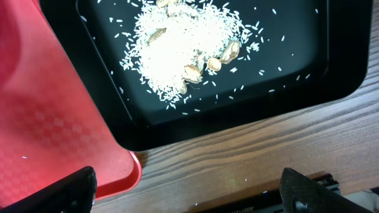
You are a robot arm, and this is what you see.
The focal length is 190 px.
I need the approach-axis distance from the fingertips to the black tray located at 331,70. Report lengths in metres. Number only. -> 0.142
I need the approach-axis distance from the fingertips to the crumbs located at 177,48. Report lengths in metres. Number only. -> 0.140
Looking down from my wrist, is the black tray located at 331,70 off to my left? Answer yes or no. -> No
What is the vertical displacement of the crumbs located at 177,48 from the gripper axis in the end effector's frame (metres)? -> up: 0.042
From the wrist camera view, is the crumbs located at 177,48 on the gripper's left side? Answer yes or no. -> Yes
